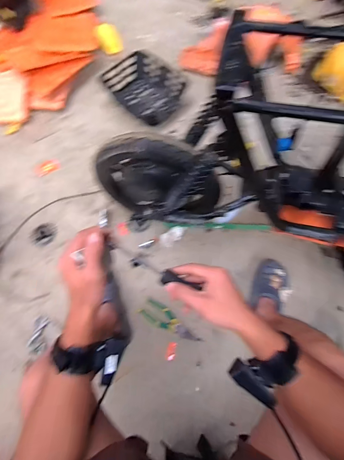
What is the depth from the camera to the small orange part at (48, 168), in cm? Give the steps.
Edge pixels: (35, 173), (59, 162)
Actual size across the line of sight ≈ 10.8 cm
Apparent size = √((59 − 35)² + (173 − 162)²) = 26 px
Focal length ≈ 260 px
Distance = focal length × actual size ÷ apparent size = 260 × 10.8 ÷ 26 = 108.0 cm
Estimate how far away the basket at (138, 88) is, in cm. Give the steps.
Edge pixels: (121, 59), (174, 112)
Actual size across the line of sight ≈ 33.4 cm
Apparent size = √((174 − 121)² + (112 − 59)²) = 75 px
Distance = focal length × actual size ÷ apparent size = 260 × 33.4 ÷ 75 = 115.8 cm
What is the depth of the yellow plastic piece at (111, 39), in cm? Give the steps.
Edge pixels: (102, 23), (115, 54)
Actual size across the line of sight ≈ 17.7 cm
Apparent size = √((115 − 102)² + (54 − 23)²) = 34 px
Distance = focal length × actual size ÷ apparent size = 260 × 17.7 ÷ 34 = 135.4 cm
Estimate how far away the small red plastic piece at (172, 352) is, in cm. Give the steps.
Edge pixels: (172, 341), (169, 361)
Actual size across the line of sight ≈ 6.1 cm
Apparent size = √((172 − 169)² + (361 − 341)²) = 20 px
Distance = focal length × actual size ÷ apparent size = 260 × 6.1 ÷ 20 = 79.3 cm
